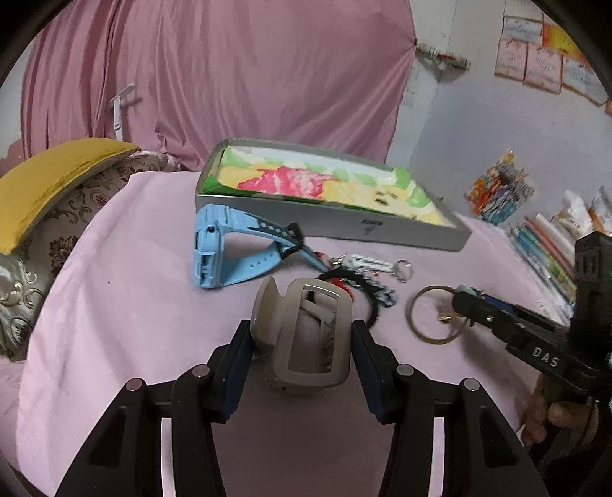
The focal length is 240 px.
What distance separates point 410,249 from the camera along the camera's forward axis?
0.841 ft

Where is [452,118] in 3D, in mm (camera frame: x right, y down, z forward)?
(830, -816, 911)

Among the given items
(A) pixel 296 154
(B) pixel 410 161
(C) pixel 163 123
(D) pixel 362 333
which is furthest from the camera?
(B) pixel 410 161

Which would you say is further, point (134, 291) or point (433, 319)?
point (433, 319)

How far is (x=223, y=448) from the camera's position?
0.085m

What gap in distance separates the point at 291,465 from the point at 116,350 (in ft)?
0.389

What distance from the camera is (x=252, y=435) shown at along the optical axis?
0.307 feet

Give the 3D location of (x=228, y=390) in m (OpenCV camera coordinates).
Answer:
(-0.024, 0.041, 0.067)

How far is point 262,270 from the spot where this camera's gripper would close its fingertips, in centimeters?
5.8

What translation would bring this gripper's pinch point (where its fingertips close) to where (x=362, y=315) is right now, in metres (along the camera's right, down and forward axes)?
(0.045, 0.002, 0.038)

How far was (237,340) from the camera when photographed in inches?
3.53

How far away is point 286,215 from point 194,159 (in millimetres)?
1172

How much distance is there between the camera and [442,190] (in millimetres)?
1087

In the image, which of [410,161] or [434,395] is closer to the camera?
[434,395]

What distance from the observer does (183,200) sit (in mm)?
234

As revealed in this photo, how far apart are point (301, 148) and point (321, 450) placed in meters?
0.431

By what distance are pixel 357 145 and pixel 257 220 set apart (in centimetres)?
125.1

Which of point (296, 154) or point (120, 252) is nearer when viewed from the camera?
point (120, 252)

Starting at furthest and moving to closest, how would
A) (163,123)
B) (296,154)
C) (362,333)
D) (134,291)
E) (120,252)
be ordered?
(163,123) > (296,154) > (120,252) > (134,291) > (362,333)

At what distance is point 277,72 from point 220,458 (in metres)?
1.301

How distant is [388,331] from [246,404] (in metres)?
0.112

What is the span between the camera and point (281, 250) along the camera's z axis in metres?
0.161

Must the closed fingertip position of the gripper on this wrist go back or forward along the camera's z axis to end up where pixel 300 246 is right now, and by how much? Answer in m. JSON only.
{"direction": "forward", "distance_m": 0.031}

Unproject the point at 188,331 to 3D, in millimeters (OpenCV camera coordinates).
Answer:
(-70, 40, 129)

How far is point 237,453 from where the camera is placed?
8.5 centimetres

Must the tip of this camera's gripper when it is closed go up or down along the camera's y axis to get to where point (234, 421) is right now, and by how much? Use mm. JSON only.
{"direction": "down", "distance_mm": 44}

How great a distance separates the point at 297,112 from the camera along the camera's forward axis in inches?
40.29
